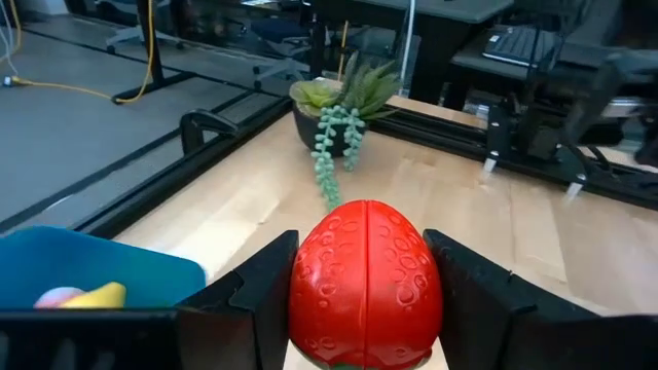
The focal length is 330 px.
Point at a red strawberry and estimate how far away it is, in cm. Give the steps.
Location: (367, 280)
Opposite edges: (290, 284), (440, 284)
Size in pixels = 440 - 290 = 150 px
Physical size ≈ 3.7 cm
Distance from the camera = focal length · physical size / size in pixels = 330 · 3.7 / 150 = 8.1 cm
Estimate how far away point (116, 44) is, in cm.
329.9
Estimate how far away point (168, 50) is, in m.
3.369
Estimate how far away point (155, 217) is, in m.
0.311
